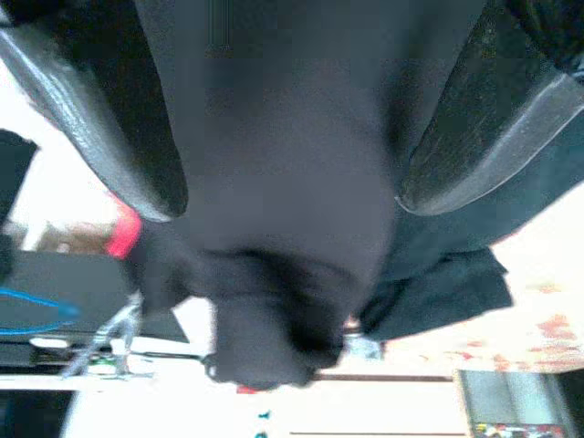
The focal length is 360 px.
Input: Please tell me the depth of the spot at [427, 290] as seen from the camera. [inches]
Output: 11.2 in
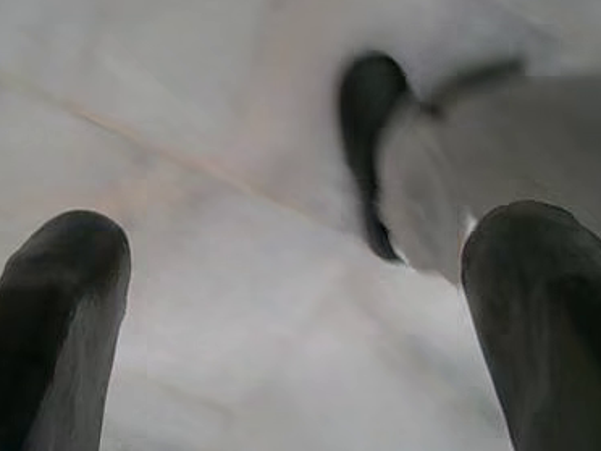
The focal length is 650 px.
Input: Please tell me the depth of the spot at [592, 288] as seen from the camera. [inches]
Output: 3.0 in
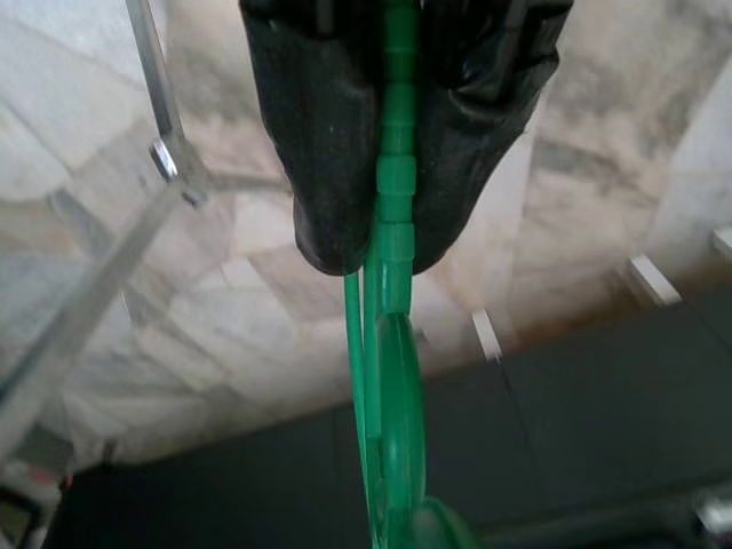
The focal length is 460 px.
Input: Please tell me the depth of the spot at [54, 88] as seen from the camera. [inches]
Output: 28.6 in
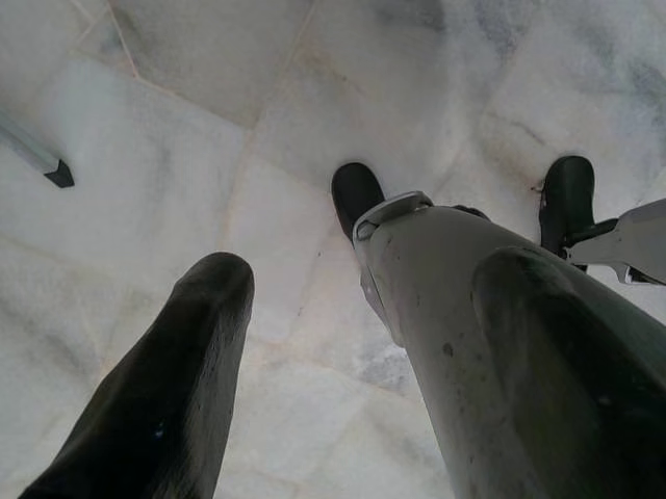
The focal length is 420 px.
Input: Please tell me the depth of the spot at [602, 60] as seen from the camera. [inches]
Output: 21.3 in
